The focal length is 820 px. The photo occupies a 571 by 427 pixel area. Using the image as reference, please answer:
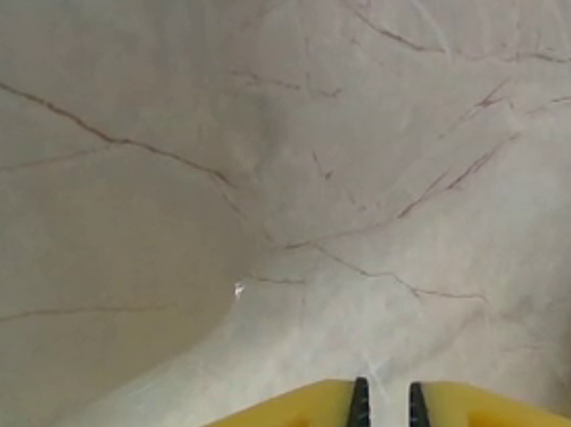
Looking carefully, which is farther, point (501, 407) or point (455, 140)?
point (455, 140)

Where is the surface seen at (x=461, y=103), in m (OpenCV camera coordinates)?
(0.023, -0.015, 0.106)

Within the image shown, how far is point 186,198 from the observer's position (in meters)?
0.092

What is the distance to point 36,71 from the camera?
0.253 feet

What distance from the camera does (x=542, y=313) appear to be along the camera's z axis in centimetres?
13.7

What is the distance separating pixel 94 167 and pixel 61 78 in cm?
1.0

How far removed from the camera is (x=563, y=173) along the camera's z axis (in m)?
0.124

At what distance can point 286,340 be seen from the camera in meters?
0.109

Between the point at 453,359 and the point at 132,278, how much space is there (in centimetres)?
5.9

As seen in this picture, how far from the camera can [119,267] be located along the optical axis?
3.59 inches

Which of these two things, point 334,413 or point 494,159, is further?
point 494,159

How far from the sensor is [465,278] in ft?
0.402

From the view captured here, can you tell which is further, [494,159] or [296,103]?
[494,159]

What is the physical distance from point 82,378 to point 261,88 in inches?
1.47

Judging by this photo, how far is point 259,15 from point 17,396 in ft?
0.156

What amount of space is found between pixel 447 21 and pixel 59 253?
0.052 m

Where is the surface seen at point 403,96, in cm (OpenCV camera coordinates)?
(1.5, -1.5, 10.1)

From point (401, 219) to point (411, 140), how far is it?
0.038ft

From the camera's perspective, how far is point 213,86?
87 mm

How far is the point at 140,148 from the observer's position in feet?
0.282

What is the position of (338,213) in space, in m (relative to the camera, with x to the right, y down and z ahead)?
(0.007, 0.000, 0.104)
